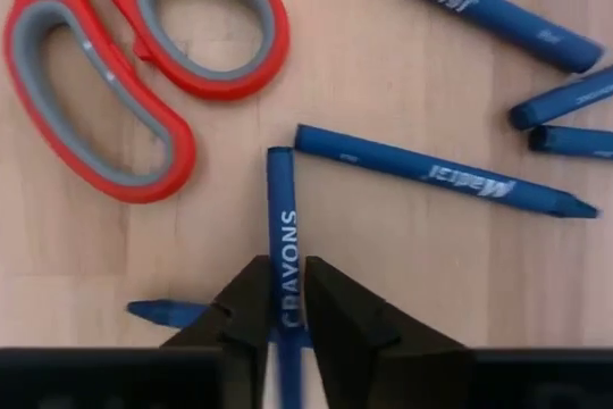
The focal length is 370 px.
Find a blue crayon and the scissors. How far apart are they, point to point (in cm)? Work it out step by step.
Blue crayon: at (464, 180), depth ≈ 10.2 cm
Scissors: at (118, 182), depth ≈ 10.4 cm
Offset across the image ≈ 9.7 cm
Depth offset = 10.4 - 10.2 = 0.2 cm
Total distance = √(offset across the image² + depth offset²) = √(9.7² + 0.2²) = 9.7 cm
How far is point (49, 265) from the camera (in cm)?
11.3
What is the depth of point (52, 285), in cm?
11.3
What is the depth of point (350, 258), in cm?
10.9
